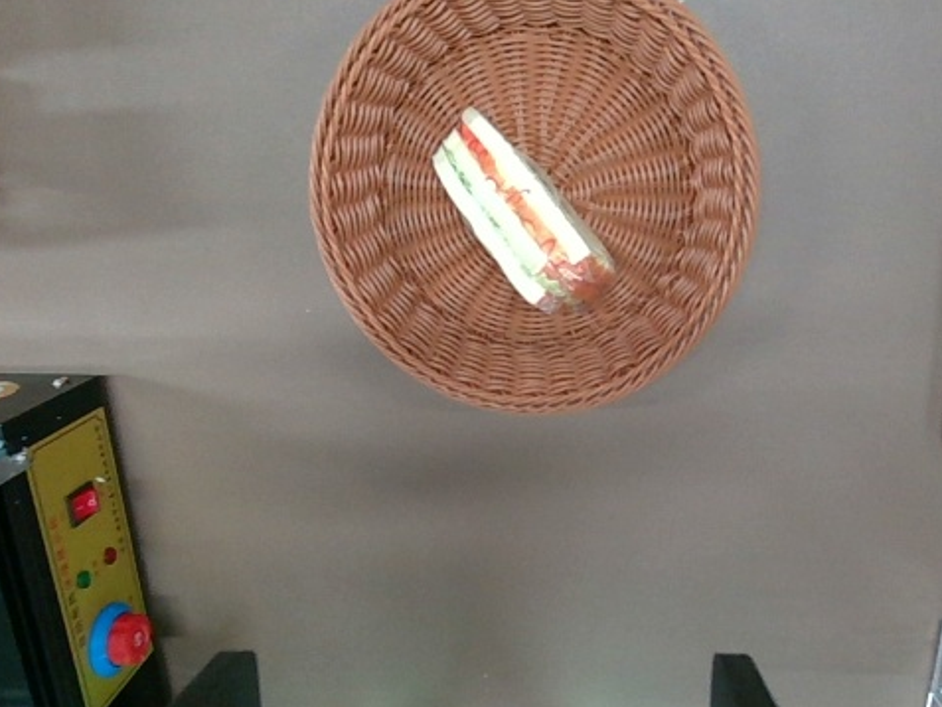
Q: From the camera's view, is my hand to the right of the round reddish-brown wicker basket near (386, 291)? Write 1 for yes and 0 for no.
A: 1
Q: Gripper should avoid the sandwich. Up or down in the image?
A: down
